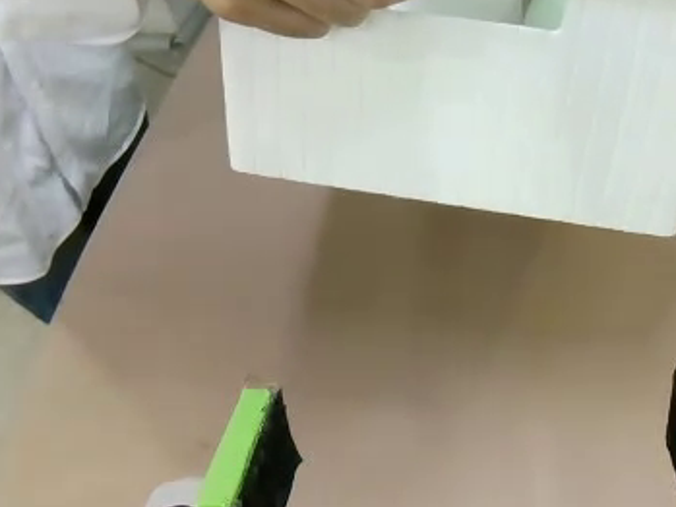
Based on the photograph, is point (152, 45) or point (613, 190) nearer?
point (613, 190)

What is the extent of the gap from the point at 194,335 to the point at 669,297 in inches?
13.56

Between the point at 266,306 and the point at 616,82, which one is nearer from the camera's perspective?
the point at 616,82

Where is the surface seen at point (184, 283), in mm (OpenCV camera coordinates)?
(-121, 25, 546)

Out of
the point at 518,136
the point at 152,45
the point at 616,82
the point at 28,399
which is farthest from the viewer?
the point at 152,45

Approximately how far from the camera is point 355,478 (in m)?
0.432

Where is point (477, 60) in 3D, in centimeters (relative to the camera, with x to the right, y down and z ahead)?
(6.0, -8.4, 29.5)

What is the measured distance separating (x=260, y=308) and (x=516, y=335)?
0.186 m

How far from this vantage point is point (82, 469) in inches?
18.58

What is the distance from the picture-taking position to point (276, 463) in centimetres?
12.3

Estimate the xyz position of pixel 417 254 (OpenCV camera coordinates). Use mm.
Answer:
(58, 1, 518)

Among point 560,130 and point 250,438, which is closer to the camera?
point 250,438

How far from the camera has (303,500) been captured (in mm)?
431

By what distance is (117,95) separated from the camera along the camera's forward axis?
71.2 centimetres

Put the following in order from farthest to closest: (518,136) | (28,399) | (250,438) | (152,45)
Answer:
(152,45)
(28,399)
(518,136)
(250,438)

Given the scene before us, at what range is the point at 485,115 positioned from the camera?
31.3cm

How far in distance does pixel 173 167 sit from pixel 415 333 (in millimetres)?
281

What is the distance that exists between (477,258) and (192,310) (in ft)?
0.714

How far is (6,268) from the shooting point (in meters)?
0.675

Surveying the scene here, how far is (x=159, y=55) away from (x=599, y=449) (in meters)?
2.115

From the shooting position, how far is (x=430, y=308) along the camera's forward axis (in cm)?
49.1

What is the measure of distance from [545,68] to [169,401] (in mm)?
347

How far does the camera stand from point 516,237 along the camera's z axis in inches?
20.05
